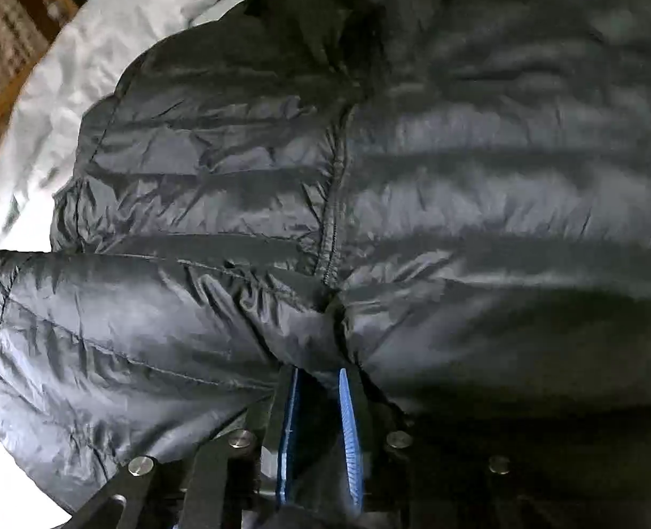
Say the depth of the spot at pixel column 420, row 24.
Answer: 7.3 in
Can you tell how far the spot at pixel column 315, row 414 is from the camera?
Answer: 4.1 in
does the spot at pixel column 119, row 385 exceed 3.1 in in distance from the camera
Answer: Yes
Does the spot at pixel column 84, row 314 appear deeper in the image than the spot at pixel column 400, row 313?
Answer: Yes
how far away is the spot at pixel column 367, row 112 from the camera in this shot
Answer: 6.4 in
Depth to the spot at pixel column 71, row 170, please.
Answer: 14.2 in
